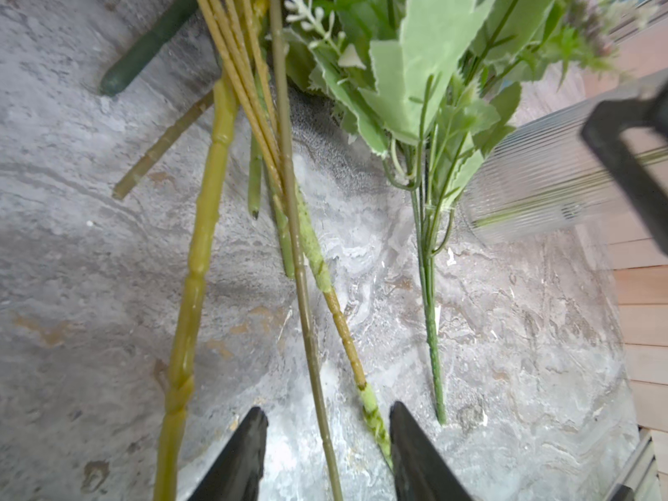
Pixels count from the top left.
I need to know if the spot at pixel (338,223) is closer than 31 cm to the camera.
yes
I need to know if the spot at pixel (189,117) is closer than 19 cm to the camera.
yes
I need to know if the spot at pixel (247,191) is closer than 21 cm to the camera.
yes
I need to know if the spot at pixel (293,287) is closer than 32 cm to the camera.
yes
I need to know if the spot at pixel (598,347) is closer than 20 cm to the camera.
no
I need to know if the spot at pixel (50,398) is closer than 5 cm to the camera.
no
